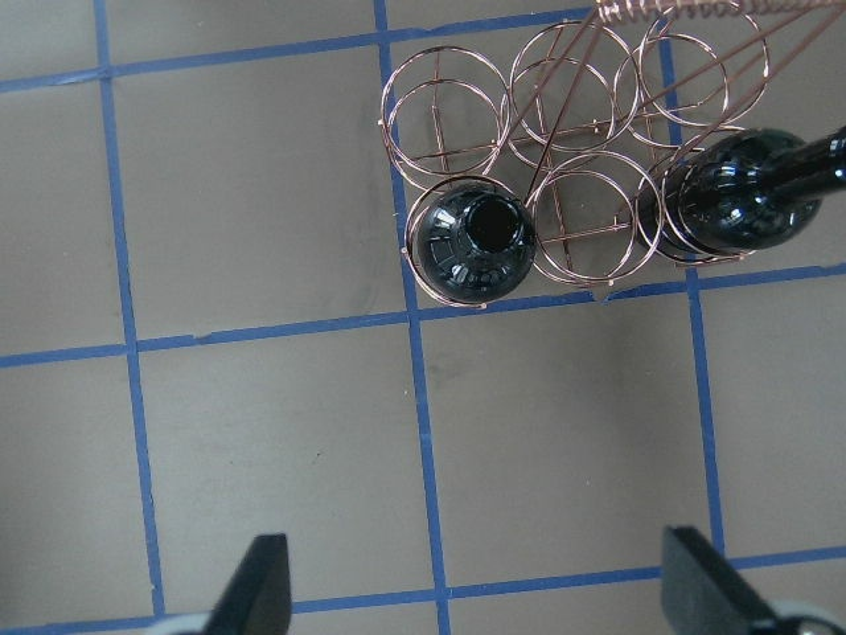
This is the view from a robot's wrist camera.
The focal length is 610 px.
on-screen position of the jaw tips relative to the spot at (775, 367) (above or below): Below.
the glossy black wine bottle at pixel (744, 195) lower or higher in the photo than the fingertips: Higher.
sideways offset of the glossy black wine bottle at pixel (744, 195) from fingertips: Right: 17 cm.
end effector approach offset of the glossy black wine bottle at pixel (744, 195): 20 cm.
